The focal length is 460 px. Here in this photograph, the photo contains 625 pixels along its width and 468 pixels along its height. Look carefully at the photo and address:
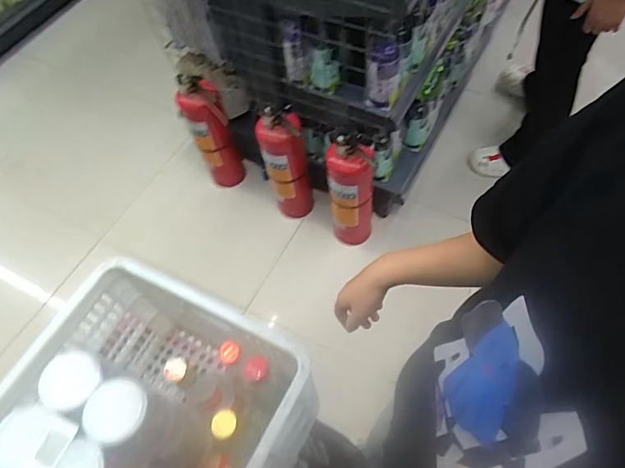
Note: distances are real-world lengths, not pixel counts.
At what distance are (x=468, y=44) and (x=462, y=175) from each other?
1.601 ft

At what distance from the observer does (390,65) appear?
107.0cm

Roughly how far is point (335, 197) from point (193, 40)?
607 millimetres

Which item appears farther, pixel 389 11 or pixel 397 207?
pixel 397 207

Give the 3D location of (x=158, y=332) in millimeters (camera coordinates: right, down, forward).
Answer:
(-283, 182, 870)

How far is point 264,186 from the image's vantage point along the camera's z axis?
5.972ft

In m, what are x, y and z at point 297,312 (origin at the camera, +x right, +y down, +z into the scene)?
(-0.046, 0.258, 1.514)

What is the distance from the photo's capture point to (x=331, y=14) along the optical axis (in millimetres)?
990

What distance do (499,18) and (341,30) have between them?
104.7 cm

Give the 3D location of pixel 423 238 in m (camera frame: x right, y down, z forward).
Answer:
(0.381, 0.015, 1.563)

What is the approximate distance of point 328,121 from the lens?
1260mm

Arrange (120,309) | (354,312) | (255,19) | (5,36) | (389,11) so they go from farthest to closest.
1. (5,36)
2. (255,19)
3. (389,11)
4. (120,309)
5. (354,312)

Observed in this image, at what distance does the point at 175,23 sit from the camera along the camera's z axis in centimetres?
131.5

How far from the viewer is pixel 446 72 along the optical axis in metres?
1.404

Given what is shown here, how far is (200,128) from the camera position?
1434 millimetres

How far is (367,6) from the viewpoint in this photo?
0.915m

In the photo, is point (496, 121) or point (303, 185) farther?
point (496, 121)

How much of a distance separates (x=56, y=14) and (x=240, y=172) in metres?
1.564

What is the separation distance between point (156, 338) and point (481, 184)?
1390mm

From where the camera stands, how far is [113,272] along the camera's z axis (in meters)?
0.683

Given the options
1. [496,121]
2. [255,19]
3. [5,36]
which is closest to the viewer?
[255,19]

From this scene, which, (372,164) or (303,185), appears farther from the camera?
(303,185)

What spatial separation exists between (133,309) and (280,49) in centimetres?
71.2
